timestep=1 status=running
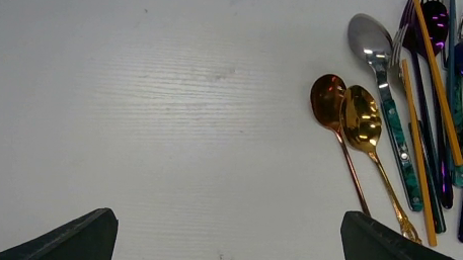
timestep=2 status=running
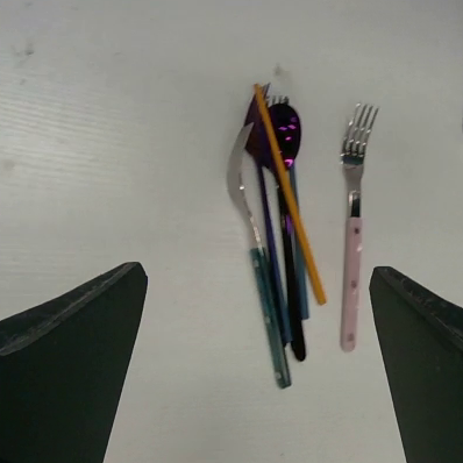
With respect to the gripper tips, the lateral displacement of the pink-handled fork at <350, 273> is 0.069 m to the right.
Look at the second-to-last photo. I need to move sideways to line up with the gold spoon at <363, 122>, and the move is 0.117 m to the right.
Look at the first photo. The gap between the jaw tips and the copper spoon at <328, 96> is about 0.256 m.
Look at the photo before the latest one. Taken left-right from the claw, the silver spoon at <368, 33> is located 0.132 m to the right.
